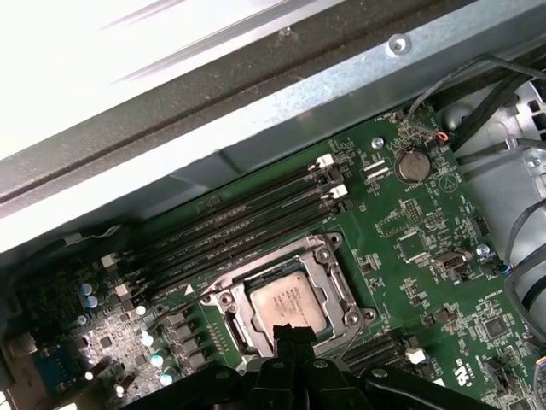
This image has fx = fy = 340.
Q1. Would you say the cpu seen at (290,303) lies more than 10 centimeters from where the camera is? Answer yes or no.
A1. Yes

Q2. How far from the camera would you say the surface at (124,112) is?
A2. 7.3 centimeters.

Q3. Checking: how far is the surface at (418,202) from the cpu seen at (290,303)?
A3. ~10.8 centimeters

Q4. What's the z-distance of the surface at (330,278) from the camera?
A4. Roughly 21.9 centimeters.

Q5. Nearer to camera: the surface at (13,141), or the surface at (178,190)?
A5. The closer one is the surface at (178,190).

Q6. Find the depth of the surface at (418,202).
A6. It's 22.5 centimeters away.

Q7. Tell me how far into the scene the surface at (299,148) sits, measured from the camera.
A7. Close to 21.8 centimeters.

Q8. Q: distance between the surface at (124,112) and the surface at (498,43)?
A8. About 19.4 centimeters, straight-line.

